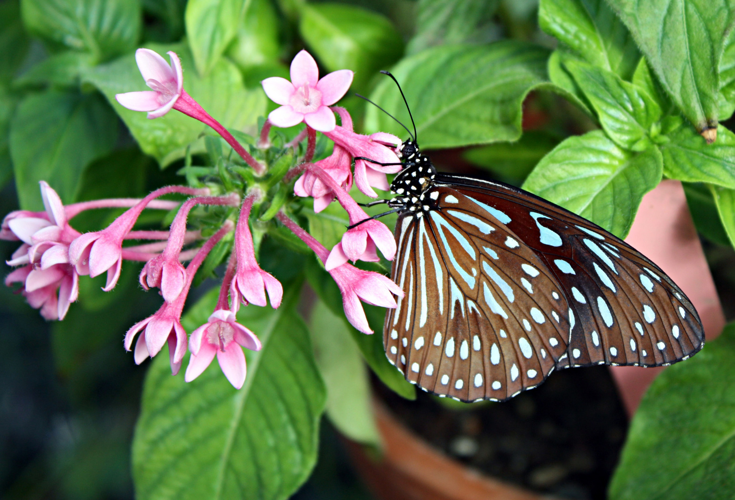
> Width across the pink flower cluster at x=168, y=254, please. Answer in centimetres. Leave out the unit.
5.2
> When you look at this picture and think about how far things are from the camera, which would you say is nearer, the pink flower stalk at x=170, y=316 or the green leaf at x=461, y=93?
pink flower stalk
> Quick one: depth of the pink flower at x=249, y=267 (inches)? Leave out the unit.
3.6
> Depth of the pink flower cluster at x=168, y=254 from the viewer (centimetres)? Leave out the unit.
9.3
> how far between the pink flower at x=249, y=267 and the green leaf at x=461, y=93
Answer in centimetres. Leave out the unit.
5.5
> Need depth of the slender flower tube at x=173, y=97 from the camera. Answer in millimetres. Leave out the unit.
89
